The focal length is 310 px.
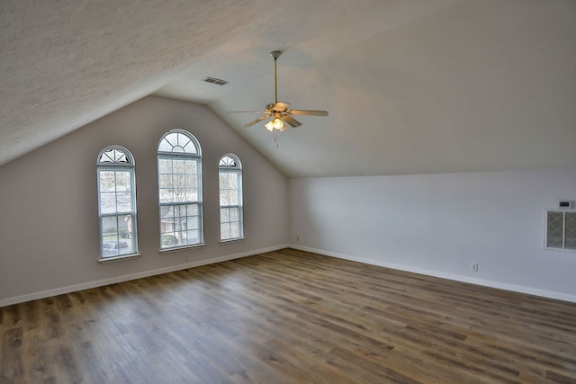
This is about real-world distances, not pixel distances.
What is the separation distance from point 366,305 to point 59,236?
15.5 feet

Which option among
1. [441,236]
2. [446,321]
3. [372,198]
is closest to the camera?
[446,321]

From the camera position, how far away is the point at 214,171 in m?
6.74

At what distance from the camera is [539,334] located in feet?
11.2

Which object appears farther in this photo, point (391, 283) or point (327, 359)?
point (391, 283)

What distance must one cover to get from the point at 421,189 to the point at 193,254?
183 inches

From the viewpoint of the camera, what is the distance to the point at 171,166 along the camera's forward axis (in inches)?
243

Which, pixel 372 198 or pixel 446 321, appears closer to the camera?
pixel 446 321

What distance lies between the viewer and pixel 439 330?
11.6 feet

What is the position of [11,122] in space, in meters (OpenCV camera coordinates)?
(-2.00, -0.50, 2.26)

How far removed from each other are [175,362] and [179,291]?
208cm

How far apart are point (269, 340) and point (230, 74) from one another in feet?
12.0

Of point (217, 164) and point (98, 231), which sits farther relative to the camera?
point (217, 164)

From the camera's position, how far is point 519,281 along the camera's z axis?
185 inches

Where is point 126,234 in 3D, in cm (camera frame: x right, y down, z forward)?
(-289, 76, 560)

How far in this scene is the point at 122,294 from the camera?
484 centimetres

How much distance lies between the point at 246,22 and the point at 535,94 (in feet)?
10.5

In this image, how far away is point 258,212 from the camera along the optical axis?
7.61 metres

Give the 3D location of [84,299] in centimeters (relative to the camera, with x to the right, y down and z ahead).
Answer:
(-301, 159, 462)

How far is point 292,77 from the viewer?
4773 mm

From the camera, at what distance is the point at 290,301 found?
14.8ft

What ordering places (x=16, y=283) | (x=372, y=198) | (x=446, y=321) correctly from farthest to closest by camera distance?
(x=372, y=198)
(x=16, y=283)
(x=446, y=321)

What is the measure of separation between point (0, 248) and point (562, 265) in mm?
7859
